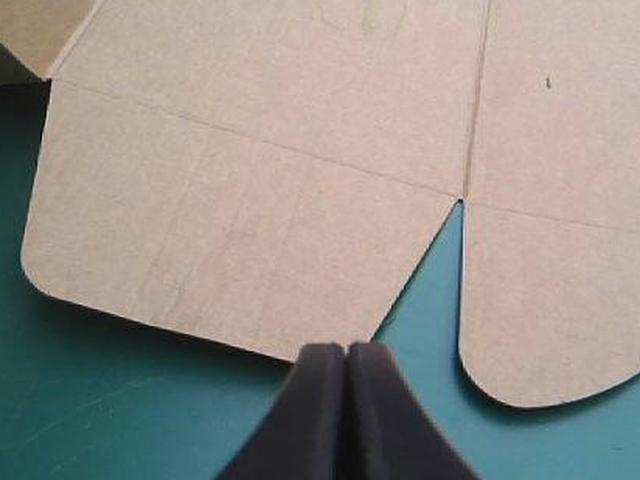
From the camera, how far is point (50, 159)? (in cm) 31.5 centimeters.
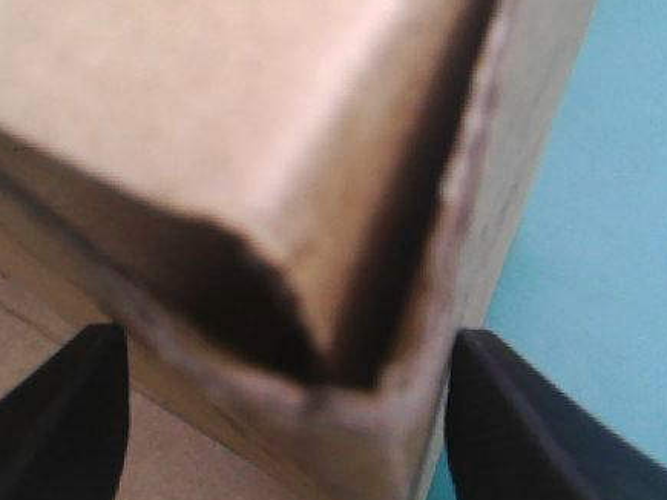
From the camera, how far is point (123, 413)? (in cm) 11.7 centimeters.
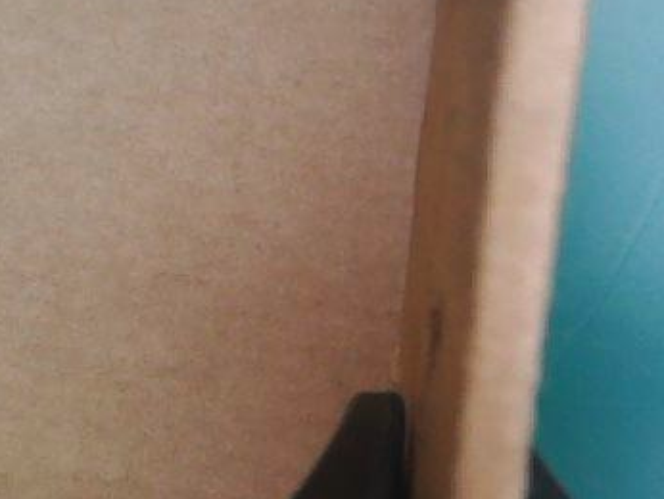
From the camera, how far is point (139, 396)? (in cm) 15.8 centimeters.
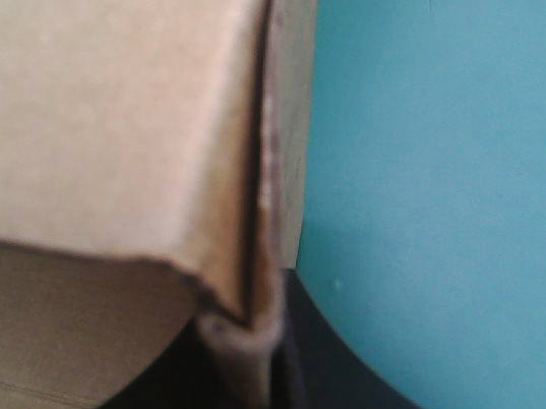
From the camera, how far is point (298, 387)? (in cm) 7.5 centimeters.
